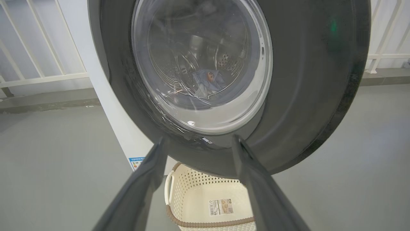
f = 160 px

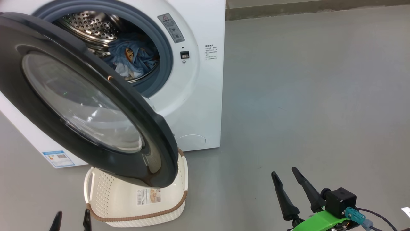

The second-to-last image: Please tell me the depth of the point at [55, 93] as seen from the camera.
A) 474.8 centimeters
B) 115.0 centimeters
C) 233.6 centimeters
B) 115.0 centimeters

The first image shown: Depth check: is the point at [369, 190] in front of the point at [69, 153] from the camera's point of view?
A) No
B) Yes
B) Yes

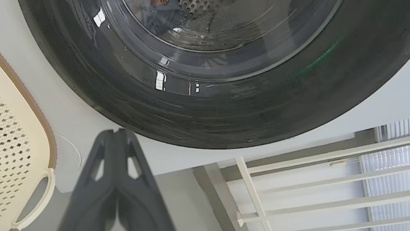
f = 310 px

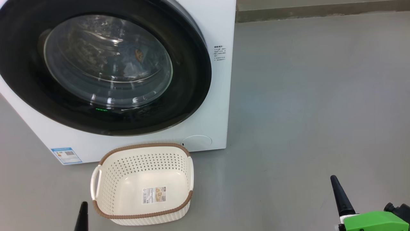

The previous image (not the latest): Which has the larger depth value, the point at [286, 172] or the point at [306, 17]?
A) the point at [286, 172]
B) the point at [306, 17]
A) the point at [286, 172]

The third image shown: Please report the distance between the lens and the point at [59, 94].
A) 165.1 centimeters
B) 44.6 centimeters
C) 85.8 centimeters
B) 44.6 centimeters

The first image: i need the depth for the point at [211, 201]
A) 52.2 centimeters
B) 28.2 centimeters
A) 52.2 centimeters

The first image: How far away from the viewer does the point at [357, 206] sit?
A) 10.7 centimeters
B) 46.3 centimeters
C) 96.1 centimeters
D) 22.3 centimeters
B) 46.3 centimeters

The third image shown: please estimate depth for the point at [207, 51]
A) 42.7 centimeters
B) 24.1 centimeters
A) 42.7 centimeters

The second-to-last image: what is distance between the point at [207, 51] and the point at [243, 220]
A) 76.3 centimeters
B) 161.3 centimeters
B) 161.3 centimeters

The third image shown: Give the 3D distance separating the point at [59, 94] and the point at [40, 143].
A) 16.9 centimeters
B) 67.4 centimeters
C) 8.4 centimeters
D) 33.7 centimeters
C) 8.4 centimeters

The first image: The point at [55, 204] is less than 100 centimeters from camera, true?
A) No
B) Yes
B) Yes

